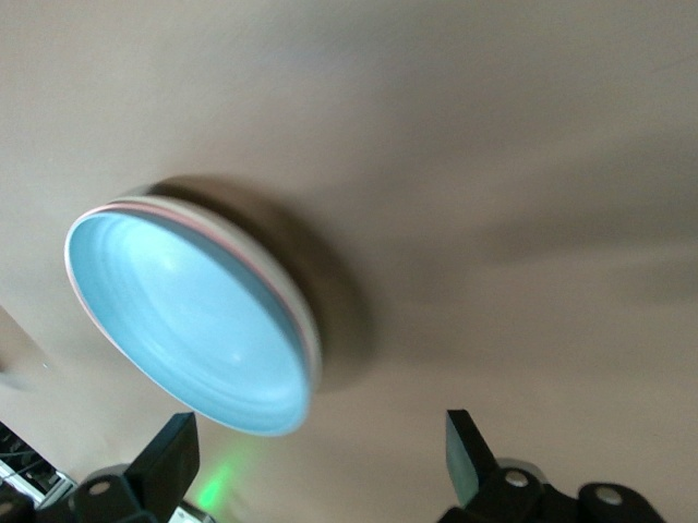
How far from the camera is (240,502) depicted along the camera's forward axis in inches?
23.49

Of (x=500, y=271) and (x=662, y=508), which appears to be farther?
(x=662, y=508)

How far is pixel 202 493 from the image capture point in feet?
2.141

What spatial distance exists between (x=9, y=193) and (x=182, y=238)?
0.258 meters

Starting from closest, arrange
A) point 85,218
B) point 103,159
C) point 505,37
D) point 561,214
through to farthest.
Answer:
point 505,37 → point 561,214 → point 85,218 → point 103,159

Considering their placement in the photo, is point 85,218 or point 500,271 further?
point 85,218

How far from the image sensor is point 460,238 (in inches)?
8.17

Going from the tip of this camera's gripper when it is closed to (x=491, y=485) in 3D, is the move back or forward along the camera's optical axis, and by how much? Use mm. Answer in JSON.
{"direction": "back", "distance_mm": 61}

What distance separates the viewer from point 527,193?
0.593ft

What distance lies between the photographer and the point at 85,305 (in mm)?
309

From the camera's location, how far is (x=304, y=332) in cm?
25.9

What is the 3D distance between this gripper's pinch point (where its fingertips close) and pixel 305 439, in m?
0.263

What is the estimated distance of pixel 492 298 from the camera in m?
0.221

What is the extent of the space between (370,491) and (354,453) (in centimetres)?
6.2

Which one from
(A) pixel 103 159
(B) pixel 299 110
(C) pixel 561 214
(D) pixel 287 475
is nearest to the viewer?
(C) pixel 561 214

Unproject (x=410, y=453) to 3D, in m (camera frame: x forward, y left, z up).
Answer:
(0.344, -0.048, -0.156)

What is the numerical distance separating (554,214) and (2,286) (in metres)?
0.617

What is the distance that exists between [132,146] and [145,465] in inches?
8.50

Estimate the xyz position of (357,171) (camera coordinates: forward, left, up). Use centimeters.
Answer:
(20.9, -0.3, 4.5)

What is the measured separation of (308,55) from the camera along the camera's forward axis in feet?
0.606

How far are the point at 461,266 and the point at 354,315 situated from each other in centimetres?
8.4

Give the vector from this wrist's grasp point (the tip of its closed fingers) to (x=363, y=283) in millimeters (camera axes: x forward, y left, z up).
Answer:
(89, -18, 47)

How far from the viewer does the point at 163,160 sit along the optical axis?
26.1cm

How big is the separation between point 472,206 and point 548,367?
10.8 cm

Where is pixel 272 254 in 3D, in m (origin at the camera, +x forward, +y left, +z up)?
(0.269, 0.051, 0.006)

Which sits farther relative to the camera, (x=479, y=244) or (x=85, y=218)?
(x=85, y=218)

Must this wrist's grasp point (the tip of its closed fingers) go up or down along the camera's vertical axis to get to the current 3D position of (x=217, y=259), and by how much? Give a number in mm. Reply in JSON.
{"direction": "up", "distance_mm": 62}
